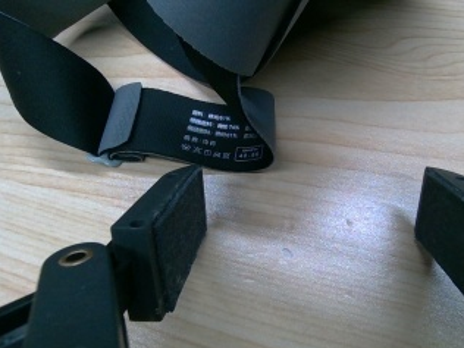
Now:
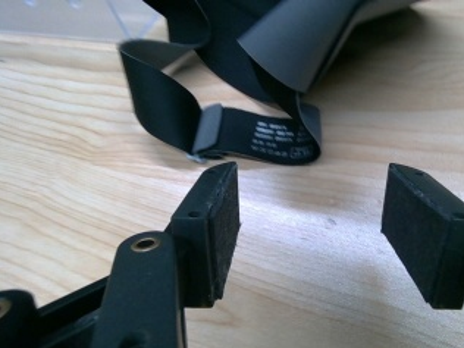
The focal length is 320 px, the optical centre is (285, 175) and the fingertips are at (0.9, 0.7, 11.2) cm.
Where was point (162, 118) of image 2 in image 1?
[49, 103]
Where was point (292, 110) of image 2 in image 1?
[233, 99]
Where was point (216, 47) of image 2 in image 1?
[134, 4]
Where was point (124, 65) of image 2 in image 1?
out of view
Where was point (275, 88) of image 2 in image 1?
[209, 69]
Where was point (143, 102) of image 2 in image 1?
[17, 77]
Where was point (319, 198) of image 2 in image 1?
[271, 219]
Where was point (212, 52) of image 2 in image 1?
[130, 10]
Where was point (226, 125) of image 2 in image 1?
[147, 114]
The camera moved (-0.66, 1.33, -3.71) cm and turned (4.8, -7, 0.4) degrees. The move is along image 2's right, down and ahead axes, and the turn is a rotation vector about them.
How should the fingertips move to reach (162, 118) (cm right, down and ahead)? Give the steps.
Match in image 1: (49, 103)
Lens distortion: small
Without the rotation = (49, 103) rotated by (-4.8, 7, -0.4) degrees = (107, 136)
Disparity in x = 107 - 162 = -55 px
Pixels from centre = 107 - 285 = -178 px
Depth = (focal length * move right - pixels from centre * move ahead) / disparity = (320 * (-0.66) - (-178) * (-3.71)) / (-55) = (-211.2 - 660.38) / (-55) = -871.58 / (-55) = 15.8 cm
Right of the camera = (x - centre x) * depth / focal length = (162 - 285) * 15.8 / 320 = -6.1 cm
Down from the camera = (y - centre y) * depth / focal length = (118 - 175) * 15.8 / 320 = -2.8 cm
Offset = (right, down, depth) - fingertips = (-6.1, -2.8, 15.8) - (0.9, 0.7, 11.2) = (-7.0, -3.5, 4.6) cm
Between the fingers? no
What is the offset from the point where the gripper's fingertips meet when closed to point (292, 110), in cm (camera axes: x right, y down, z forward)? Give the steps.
Match in image 1: (233, 99)
Lens distortion: small
Without the rotation = (233, 99) rotated by (-4.8, 7, -0.4) degrees = (273, 128)
Disparity in x = 273 - 292 = -19 px
Pixels from centre = 273 - 285 = -12 px
Depth = (focal length * move right - pixels from centre * move ahead) / disparity = (320 * (-0.66) - (-12) * (-3.71)) / (-19) = (-211.2 - 44.52) / (-19) = -255.72 / (-19) = 13.5 cm
Right of the camera = (x - centre x) * depth / focal length = (292 - 285) * 13.5 / 320 = 0.3 cm
Down from the camera = (y - centre y) * depth / focal length = (110 - 175) * 13.5 / 320 = -2.7 cm
Offset = (right, down, depth) - fingertips = (0.3, -2.7, 13.5) - (0.9, 0.7, 11.2) = (-0.6, -3.4, 2.3) cm
Between the fingers? no
